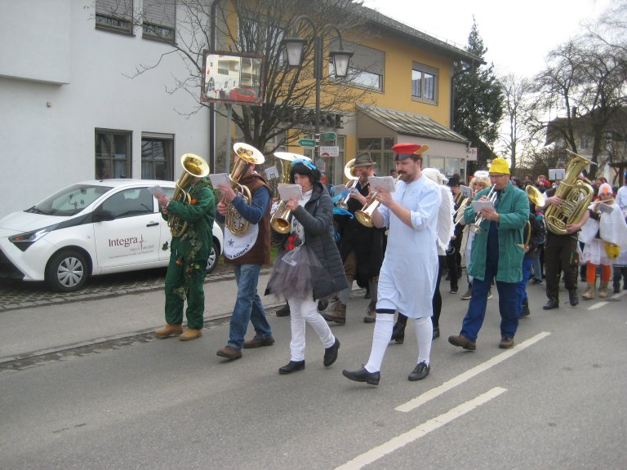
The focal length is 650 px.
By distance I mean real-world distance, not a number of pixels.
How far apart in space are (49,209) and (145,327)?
3.39m

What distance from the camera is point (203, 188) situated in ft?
21.9

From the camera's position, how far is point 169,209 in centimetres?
638

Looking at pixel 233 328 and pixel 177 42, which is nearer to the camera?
pixel 233 328

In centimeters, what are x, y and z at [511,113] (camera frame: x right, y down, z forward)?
(1520, -937, 5009)

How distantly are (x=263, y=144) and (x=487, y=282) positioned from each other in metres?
10.3

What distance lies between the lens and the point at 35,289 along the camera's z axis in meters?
9.49

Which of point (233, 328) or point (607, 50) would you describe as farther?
point (607, 50)

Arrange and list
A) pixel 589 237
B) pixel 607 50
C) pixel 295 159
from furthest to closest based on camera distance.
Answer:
1. pixel 607 50
2. pixel 589 237
3. pixel 295 159

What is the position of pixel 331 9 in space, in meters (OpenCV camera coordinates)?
(0.43, -5.24, 15.14)

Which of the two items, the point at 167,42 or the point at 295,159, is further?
the point at 167,42

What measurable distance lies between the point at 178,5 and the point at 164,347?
35.7 feet

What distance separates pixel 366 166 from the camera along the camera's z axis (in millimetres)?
8008

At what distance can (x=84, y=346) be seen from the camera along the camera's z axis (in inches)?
269

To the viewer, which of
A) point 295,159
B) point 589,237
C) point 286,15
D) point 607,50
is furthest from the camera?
point 607,50

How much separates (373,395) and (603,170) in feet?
146

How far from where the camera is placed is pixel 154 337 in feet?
23.7

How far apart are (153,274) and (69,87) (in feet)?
16.8

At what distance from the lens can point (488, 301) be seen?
974cm

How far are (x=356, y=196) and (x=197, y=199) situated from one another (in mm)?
1724

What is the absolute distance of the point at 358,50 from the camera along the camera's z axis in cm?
2233

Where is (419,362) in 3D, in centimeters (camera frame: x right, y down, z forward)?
(92, 111, 570)

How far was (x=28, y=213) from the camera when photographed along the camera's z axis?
32.3ft
